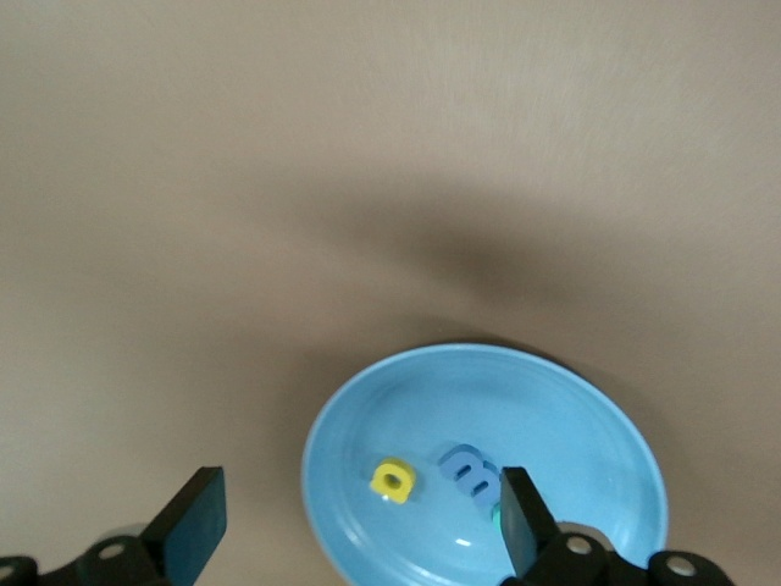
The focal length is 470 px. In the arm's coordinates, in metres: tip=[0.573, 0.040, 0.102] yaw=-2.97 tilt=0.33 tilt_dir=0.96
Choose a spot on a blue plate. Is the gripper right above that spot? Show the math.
Blue plate: at (424, 402)
Where the gripper would land: (415, 361)
Offset right in the picture ~ 0.003 m
Offset up in the picture ~ -0.029 m
Picture right, in the arm's axes = (cos(yaw), sin(yaw)) = (cos(-2.97), sin(-2.97)) = (-0.985, -0.171)
Picture up, in the arm's axes = (-sin(yaw), cos(yaw)) = (0.171, -0.985)
Move = offset right * picture right + offset up * picture up = 0.003 * (-0.985, -0.171) + (-0.029) * (0.171, -0.985) = (-0.008, 0.028) m
Goal = tip + move = (0.573, 0.040) + (-0.008, 0.028) = (0.565, 0.068) m
Length of the move = sqrt((-0.008)**2 + 0.028**2) = 0.029 m
Lined up (within 0.02 m)? 0.029 >= 0.02, so no
